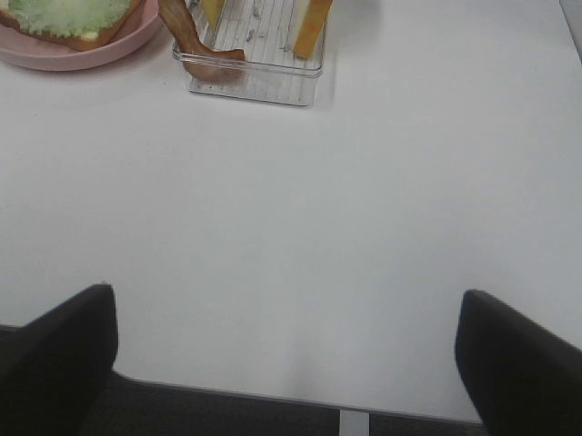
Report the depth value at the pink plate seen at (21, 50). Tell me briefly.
Estimated at 43.6 cm.

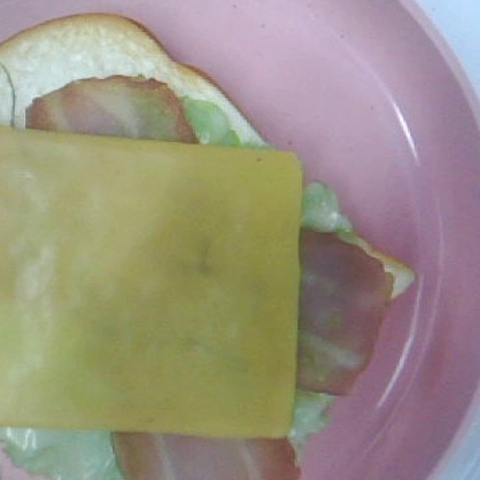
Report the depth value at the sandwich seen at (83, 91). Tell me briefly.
Estimated at 17.6 cm.

